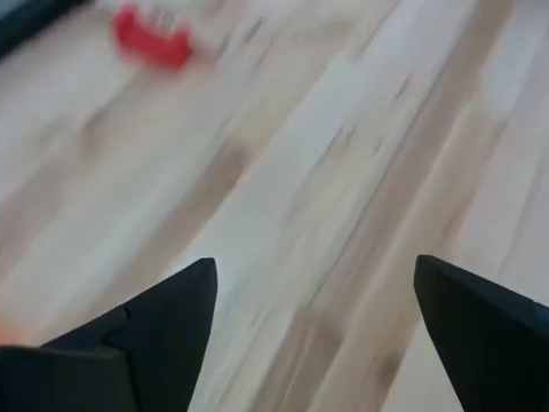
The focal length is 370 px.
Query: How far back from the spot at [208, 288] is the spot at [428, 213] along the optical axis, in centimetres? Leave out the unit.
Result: 21.2
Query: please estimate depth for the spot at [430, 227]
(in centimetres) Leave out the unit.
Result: 30.4
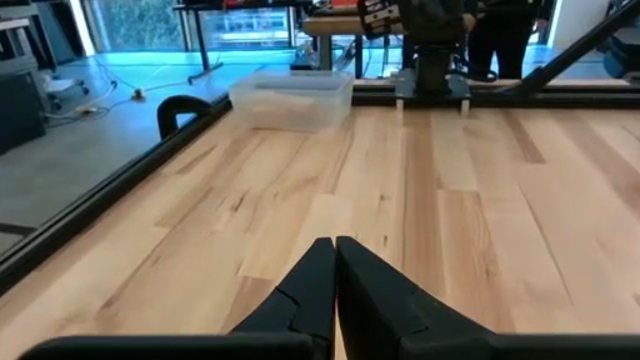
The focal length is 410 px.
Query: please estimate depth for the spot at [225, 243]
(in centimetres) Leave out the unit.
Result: 38.1
